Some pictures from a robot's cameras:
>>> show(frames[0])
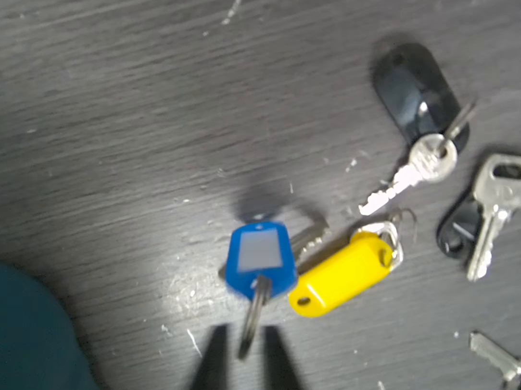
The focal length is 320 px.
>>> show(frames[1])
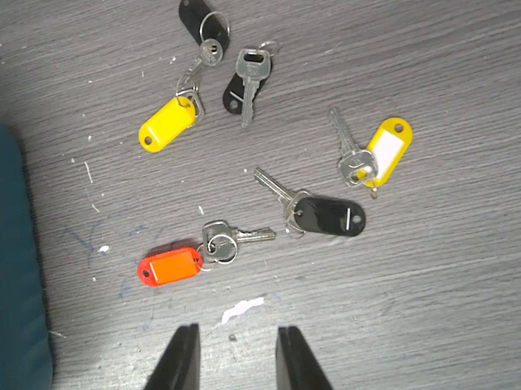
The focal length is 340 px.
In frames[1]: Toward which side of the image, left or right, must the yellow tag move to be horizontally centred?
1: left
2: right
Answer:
2
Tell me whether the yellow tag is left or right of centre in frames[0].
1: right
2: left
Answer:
1
